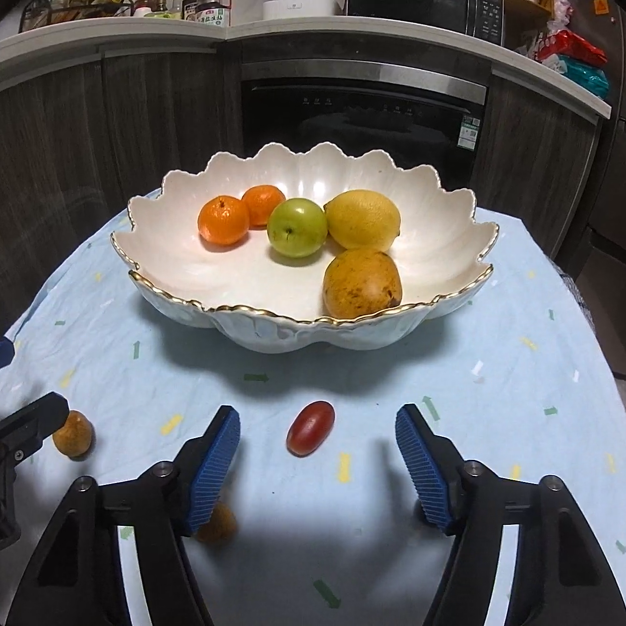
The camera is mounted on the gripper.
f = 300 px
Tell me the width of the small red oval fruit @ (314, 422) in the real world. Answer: approximately 1.7 centimetres
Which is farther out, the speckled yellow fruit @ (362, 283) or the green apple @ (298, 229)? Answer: the green apple
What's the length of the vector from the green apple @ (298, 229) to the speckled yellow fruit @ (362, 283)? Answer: approximately 8.2 centimetres
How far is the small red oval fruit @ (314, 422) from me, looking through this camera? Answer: approximately 13.7 centimetres
